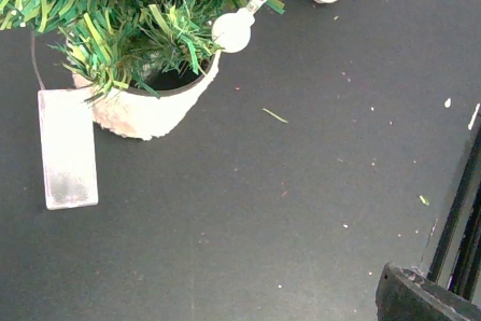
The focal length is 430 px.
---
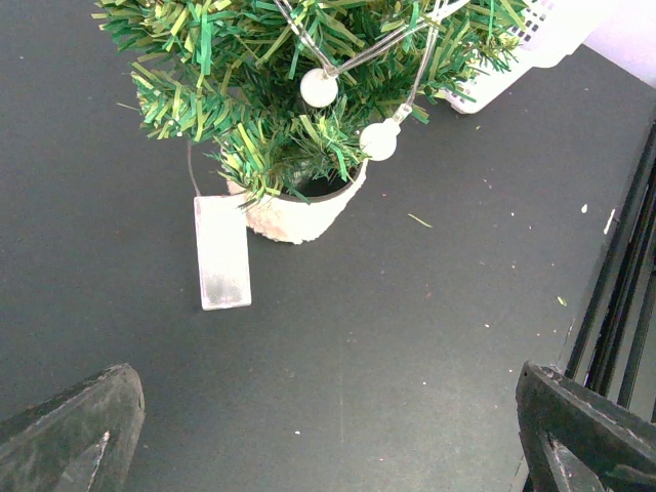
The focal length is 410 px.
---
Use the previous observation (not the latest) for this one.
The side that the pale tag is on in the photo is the left.
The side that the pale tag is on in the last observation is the left.
